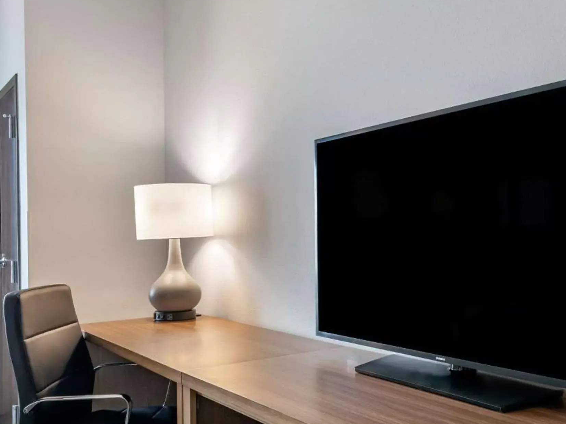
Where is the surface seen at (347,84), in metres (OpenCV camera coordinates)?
(0.23, -0.44, 2.10)

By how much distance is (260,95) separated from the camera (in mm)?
2587

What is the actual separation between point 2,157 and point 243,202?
1592 mm

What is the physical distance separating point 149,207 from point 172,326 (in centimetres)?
54

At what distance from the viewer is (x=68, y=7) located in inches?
125

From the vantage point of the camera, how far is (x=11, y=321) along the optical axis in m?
1.97

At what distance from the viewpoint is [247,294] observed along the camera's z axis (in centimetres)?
265

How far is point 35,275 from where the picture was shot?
9.73 feet

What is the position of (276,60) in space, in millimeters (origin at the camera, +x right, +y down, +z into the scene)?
(-21, -608, 2481)

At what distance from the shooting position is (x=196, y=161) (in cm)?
308

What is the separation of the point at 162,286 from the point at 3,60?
167 cm

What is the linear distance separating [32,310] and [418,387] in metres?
1.34

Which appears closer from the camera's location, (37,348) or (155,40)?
(37,348)

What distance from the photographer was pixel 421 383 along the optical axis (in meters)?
1.39

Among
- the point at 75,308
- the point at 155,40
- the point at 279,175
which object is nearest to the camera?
the point at 279,175

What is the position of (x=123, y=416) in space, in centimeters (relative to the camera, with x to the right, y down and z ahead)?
(-58, 75, 219)

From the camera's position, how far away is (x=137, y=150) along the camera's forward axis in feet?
10.9

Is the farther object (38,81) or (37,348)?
(38,81)

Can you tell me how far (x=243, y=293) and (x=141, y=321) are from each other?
1.86ft

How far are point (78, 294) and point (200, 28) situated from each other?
1448mm

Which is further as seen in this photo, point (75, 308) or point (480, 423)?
point (75, 308)

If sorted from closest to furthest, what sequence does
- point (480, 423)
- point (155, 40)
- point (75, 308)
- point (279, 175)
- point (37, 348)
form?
point (480, 423), point (37, 348), point (279, 175), point (75, 308), point (155, 40)

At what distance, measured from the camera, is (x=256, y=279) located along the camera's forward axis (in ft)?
8.50
